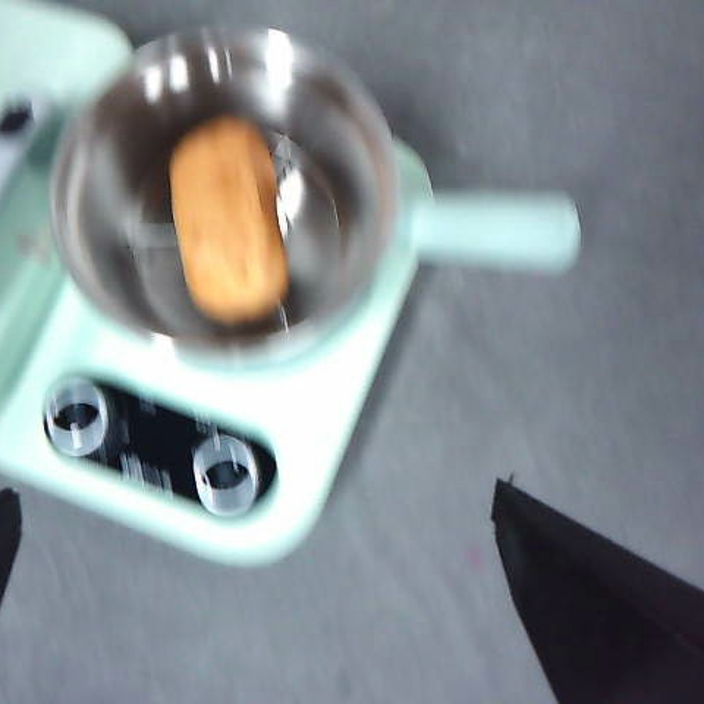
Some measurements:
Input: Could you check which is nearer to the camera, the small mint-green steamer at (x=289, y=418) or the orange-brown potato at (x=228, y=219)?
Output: The orange-brown potato
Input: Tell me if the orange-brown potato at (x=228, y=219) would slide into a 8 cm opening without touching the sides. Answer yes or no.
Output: Yes
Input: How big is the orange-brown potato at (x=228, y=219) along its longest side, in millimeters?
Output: 97 mm
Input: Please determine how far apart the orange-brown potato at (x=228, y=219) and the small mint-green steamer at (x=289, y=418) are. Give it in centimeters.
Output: 12.1 cm
